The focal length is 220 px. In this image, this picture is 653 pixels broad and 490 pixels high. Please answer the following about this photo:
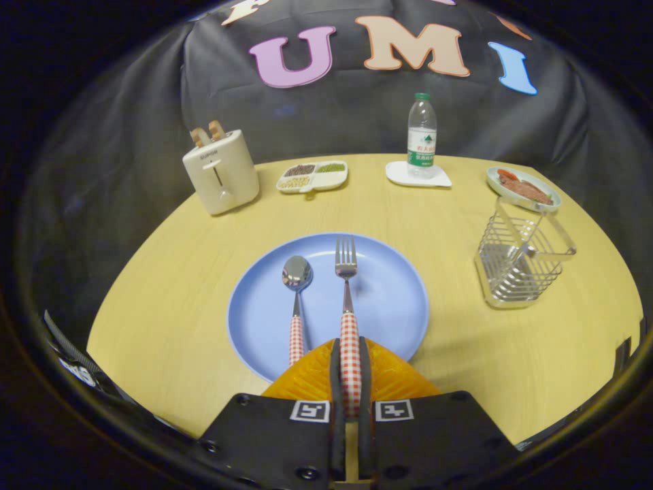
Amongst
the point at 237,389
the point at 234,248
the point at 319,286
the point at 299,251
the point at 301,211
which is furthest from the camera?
the point at 301,211

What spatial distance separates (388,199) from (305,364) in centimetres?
36.3

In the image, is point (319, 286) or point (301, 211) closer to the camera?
point (319, 286)

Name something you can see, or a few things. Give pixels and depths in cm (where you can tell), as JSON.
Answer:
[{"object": "plate", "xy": [389, 299], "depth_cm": 21.8}, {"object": "wire cutlery holder", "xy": [520, 263]}, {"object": "fork", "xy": [347, 299]}, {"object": "spoon", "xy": [296, 299], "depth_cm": 23.0}]

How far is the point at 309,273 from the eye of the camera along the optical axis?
26.0cm

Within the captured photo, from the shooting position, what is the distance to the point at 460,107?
0.473m

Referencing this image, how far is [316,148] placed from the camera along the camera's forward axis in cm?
70.0

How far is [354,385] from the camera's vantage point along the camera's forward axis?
0.286 feet

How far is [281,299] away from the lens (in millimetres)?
240

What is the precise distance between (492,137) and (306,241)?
73.8cm

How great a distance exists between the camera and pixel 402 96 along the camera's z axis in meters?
0.508

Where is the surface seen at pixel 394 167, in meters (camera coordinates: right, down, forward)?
(0.164, -0.226, 0.509)

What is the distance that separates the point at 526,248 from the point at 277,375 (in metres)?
0.246

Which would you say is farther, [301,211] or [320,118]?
[320,118]

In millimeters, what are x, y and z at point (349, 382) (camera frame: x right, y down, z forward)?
(9, 77, 90)

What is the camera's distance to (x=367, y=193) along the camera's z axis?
0.425 m

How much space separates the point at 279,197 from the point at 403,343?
15.80 inches

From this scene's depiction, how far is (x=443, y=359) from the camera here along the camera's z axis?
6.26 inches
